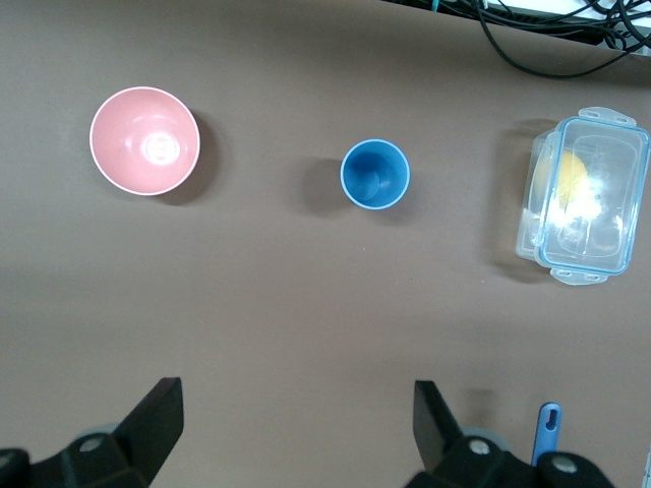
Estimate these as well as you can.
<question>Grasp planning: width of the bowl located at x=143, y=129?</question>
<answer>The bowl located at x=143, y=129: about 5.3 inches.</answer>
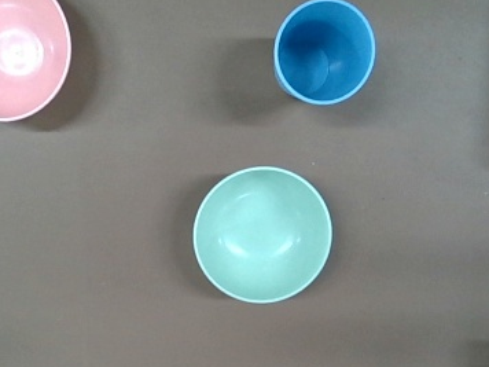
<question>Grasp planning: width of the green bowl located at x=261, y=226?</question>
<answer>The green bowl located at x=261, y=226: about 5.4 inches.</answer>
